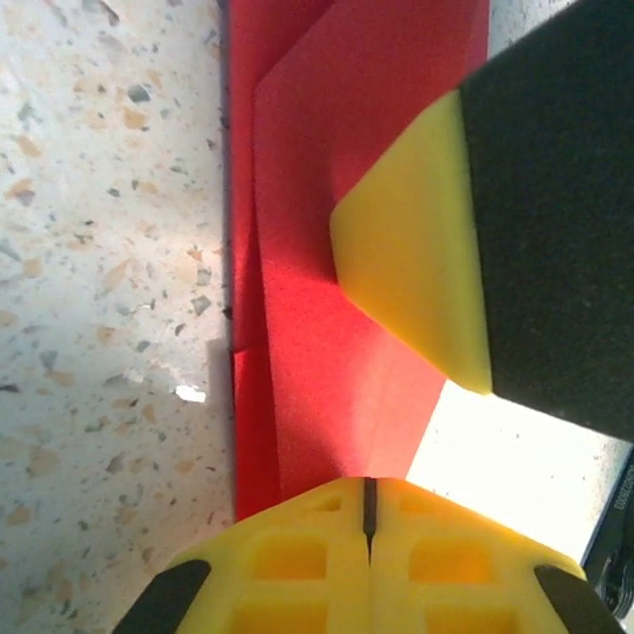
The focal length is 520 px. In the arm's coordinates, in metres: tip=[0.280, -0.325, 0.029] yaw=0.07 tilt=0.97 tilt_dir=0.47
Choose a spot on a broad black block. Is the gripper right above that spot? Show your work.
Broad black block: at (629, 238)
Where the gripper would land: (305, 479)
Error right in the image ≈ -0.012 m, ignoring height (the point only appears right of the landing spot because of the viewpoint)
Error up in the image ≈ 0.048 m
Image right, in the arm's axes = (cos(yaw), sin(yaw)) = (cos(0.07), sin(0.07)) = (0.998, 0.070)
Image up, in the arm's axes = (-sin(yaw), cos(yaw)) = (-0.070, 0.998)
Move = error right × image right + error up × image up = -0.012 × (0.998, 0.070) + 0.048 × (-0.070, 0.998) = (-0.015, 0.047) m
Target = tip + move = (0.280, -0.325) + (-0.015, 0.047) = (0.265, -0.278) m
Distance to move = √((-0.015)² + 0.047²) = 0.049 m
Lined up (within 0.02 m)? 0.049 ≥ 0.02, so no
